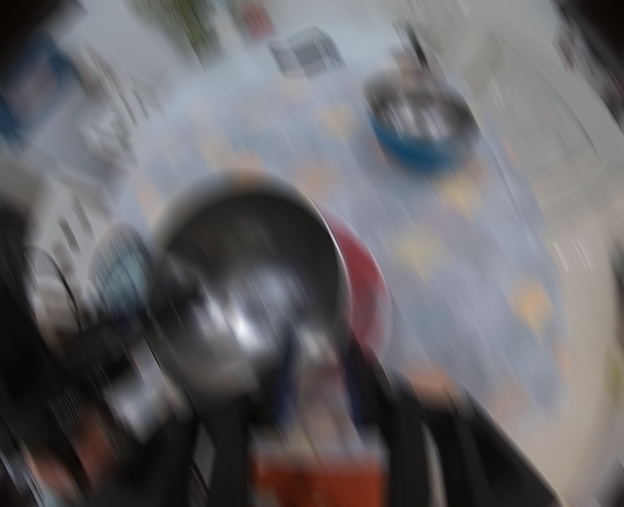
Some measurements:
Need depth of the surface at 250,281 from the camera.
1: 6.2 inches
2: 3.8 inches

1

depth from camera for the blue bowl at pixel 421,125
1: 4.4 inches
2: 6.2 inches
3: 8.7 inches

3

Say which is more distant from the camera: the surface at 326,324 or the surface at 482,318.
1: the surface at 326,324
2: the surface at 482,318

2

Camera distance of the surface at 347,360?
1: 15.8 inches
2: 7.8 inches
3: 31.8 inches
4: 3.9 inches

4

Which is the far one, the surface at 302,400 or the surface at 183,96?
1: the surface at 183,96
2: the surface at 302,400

1

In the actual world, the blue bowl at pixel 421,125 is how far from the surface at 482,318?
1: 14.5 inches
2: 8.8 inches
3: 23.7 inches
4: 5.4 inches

2

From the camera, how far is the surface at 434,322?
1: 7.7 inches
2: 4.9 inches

1

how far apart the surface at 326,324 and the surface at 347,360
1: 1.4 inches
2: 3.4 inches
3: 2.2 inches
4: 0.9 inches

1

